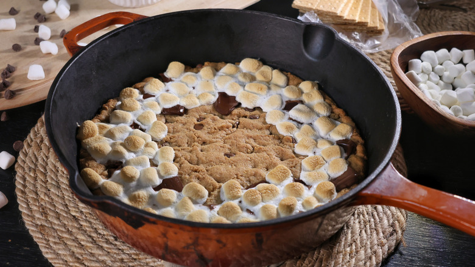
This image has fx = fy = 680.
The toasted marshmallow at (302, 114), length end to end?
20 millimeters
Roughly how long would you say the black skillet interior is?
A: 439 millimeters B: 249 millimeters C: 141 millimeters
B
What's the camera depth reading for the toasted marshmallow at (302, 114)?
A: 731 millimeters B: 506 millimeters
B
